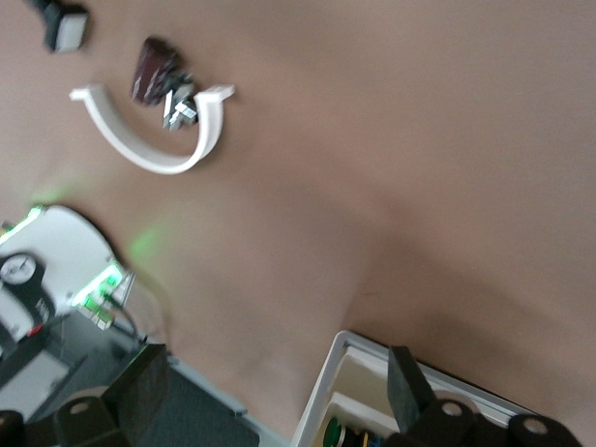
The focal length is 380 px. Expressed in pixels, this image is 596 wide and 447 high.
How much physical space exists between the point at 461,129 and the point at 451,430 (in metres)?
0.249

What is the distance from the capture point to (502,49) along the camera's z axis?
9.84 inches

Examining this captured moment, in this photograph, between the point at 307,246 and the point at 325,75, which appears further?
the point at 307,246

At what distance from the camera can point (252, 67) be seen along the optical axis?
12.97 inches

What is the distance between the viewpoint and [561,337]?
0.366 meters

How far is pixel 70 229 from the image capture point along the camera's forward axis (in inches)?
22.55

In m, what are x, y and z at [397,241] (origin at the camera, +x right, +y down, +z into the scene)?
(0.100, 0.018, 0.377)

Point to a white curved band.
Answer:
(161, 162)

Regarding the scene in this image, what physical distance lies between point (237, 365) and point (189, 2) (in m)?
0.572

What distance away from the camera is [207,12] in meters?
0.316

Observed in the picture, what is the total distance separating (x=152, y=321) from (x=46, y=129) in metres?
0.383

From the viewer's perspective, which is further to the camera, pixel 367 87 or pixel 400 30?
pixel 367 87

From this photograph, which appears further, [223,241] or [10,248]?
[10,248]

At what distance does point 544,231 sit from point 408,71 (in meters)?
0.176

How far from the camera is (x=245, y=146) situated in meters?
0.383

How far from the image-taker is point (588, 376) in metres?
0.382

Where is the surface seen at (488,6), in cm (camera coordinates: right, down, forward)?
(12.3, -14.1, 24.0)

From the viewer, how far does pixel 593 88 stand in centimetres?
24.3
